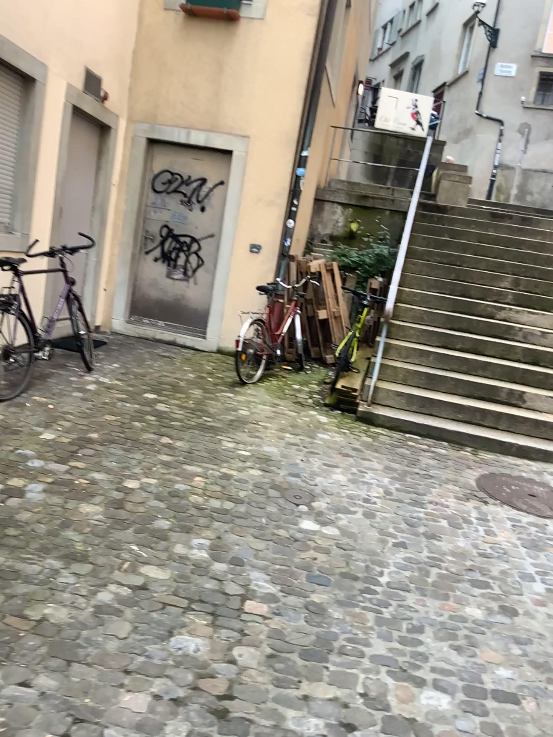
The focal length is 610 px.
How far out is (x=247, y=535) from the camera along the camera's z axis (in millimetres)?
3014

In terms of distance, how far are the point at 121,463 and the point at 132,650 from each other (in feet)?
5.13

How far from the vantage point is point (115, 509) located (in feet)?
10.0

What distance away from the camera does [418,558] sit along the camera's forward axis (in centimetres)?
304

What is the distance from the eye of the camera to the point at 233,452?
4.03 m

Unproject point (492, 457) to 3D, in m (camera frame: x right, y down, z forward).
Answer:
(1.69, 0.76, 4.76)

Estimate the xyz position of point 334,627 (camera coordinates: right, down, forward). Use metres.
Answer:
(0.23, 1.05, 2.41)

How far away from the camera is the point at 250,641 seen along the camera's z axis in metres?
2.26

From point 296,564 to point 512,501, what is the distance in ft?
6.00

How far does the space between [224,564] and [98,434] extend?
5.16 ft

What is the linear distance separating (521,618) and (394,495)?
1206mm

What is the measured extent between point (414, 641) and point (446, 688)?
24 cm

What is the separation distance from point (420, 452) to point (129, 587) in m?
2.78

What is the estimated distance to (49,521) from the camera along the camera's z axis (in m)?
2.86

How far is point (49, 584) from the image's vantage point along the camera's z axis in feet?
7.93

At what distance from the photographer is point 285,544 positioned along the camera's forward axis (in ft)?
9.80

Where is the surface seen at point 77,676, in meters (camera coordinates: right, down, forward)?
(-0.64, 1.03, 1.99)

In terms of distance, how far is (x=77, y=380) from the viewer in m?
4.91
